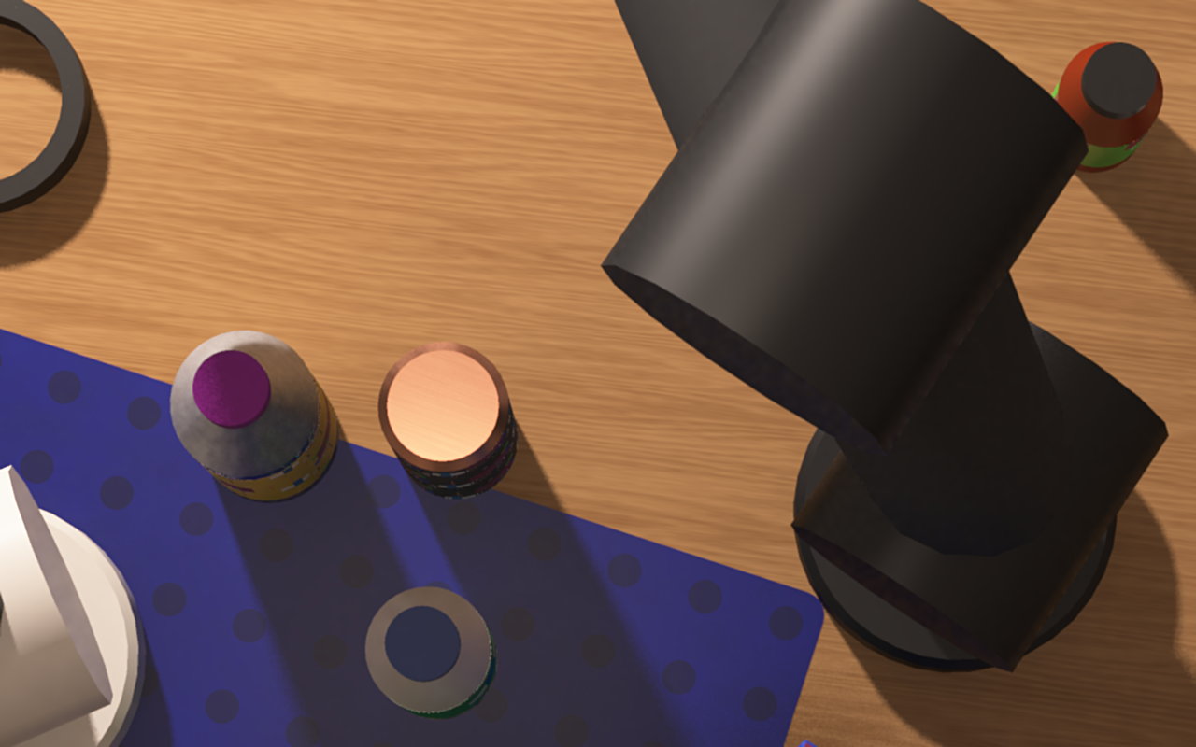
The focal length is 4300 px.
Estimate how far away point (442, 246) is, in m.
1.880
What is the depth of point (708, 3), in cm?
134.2
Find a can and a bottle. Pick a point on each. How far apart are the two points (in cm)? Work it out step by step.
Can: pixel (448, 419), depth ≈ 173.6 cm
Bottle: pixel (1111, 101), depth ≈ 177.4 cm
Offset in the image plane ≈ 30.2 cm
Depth offset = 177.4 - 173.6 = 3.8 cm
Distance = √(offset in the image plane² + depth offset²) = √(30.2² + 3.8²) = 30.4 cm
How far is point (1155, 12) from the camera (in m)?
1.888
